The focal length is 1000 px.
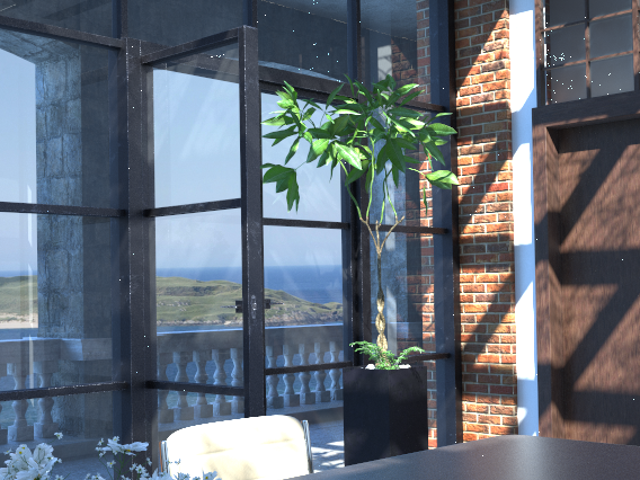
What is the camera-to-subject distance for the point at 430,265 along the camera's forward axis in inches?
261

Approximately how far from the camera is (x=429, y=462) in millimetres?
2751

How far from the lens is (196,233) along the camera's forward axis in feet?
15.2

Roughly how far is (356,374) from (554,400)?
1571 mm

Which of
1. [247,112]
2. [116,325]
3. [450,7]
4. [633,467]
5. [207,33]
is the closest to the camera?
[633,467]

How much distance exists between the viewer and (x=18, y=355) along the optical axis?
4.42m

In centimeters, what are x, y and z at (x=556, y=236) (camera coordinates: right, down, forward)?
(148, -2, 629)

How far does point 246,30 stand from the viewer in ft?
14.4

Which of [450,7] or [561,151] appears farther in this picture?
[450,7]

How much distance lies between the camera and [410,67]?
657cm

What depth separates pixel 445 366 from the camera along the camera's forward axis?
6.68 metres

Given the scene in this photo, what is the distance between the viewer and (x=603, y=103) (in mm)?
5994

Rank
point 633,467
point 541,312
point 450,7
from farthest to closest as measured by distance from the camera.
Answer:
1. point 450,7
2. point 541,312
3. point 633,467

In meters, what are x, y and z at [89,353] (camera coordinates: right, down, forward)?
(-1.09, 0.53, 4.69)

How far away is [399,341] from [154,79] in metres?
2.43

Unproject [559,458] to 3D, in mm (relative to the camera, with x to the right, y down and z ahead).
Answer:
(673, 613, 2791)

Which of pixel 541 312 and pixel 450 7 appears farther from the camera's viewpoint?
pixel 450 7

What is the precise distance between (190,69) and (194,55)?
0.21ft

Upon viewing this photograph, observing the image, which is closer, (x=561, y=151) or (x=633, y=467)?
(x=633, y=467)

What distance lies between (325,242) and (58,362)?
6.21ft

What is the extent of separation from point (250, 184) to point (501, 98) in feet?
8.91

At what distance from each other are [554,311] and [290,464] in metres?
3.66

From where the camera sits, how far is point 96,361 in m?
4.72
